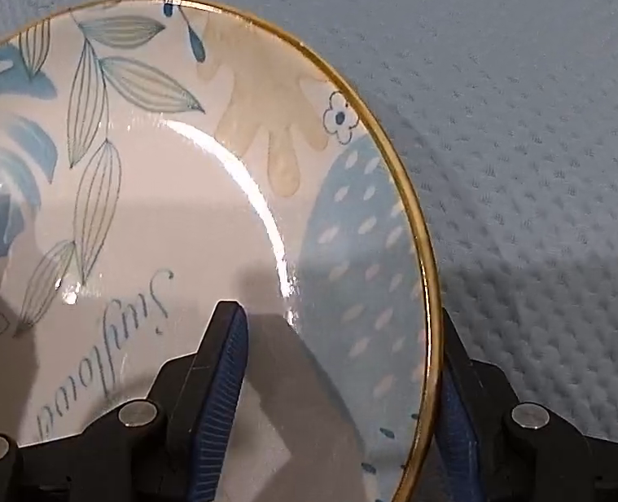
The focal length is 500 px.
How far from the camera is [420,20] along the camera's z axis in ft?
0.469

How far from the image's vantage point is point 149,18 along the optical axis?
0.448 ft

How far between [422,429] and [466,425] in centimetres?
1.7

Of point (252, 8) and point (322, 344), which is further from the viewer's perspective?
point (252, 8)

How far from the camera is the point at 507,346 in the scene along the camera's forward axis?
0.129 m

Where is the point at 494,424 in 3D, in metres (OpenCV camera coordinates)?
(0.032, 0.031, 0.081)

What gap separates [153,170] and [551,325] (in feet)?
0.408

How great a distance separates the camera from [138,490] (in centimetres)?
7.1

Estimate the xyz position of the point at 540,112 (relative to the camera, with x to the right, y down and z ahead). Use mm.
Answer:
(69, -40, 133)

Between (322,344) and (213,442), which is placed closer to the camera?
(213,442)

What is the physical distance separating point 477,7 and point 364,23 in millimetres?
37

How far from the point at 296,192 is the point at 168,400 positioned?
0.064 m

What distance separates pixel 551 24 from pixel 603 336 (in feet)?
0.319

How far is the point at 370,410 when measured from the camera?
0.114 metres

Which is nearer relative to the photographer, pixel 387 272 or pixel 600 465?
pixel 600 465

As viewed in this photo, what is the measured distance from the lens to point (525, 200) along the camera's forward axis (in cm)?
13.2

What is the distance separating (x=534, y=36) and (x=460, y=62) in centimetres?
2.7

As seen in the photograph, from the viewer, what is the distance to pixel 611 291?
4.89 inches

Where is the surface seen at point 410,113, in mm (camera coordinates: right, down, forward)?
(30, -40, 141)

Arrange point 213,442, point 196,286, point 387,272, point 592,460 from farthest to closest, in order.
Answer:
point 196,286 > point 387,272 > point 213,442 > point 592,460

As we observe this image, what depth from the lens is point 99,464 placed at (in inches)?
2.80

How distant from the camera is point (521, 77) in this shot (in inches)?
5.32

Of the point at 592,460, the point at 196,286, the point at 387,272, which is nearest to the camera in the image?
the point at 592,460
